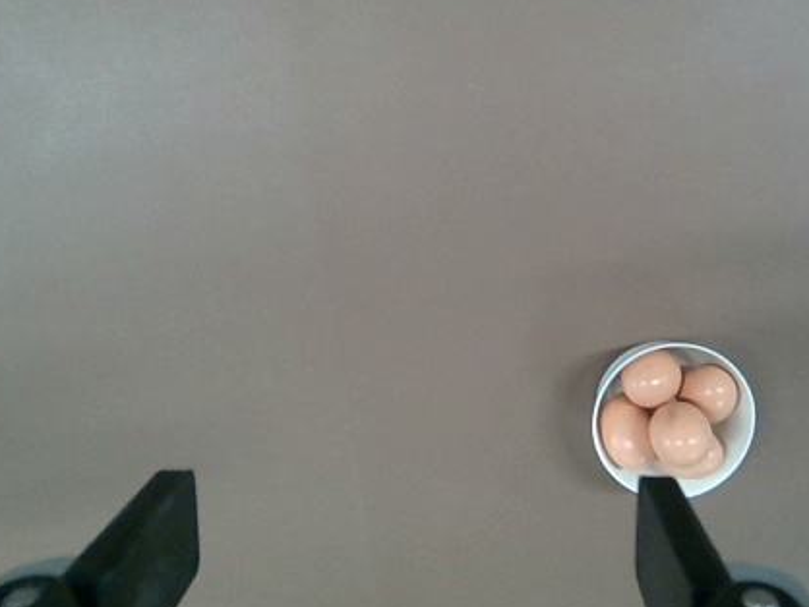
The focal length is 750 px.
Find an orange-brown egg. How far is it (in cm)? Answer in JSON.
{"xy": [620, 424], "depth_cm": 53.5}
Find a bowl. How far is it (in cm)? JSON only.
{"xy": [736, 430], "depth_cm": 53.6}
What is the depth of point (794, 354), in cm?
57.5
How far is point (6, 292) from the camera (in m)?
0.560
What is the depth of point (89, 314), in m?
0.563
